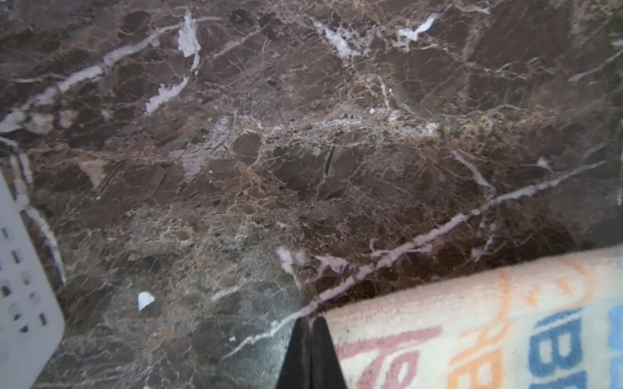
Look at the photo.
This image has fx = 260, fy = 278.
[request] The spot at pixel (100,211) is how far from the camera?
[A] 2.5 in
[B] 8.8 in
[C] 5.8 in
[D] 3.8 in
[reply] C
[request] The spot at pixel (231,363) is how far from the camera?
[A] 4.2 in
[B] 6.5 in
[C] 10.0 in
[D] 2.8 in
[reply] B
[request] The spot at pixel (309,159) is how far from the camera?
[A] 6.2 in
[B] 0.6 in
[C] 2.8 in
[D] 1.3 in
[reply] A
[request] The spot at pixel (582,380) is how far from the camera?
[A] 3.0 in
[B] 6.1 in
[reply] B
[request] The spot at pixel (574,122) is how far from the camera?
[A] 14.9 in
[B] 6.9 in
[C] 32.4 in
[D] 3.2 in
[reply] B
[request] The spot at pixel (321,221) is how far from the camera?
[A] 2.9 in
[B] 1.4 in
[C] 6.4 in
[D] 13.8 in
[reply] C
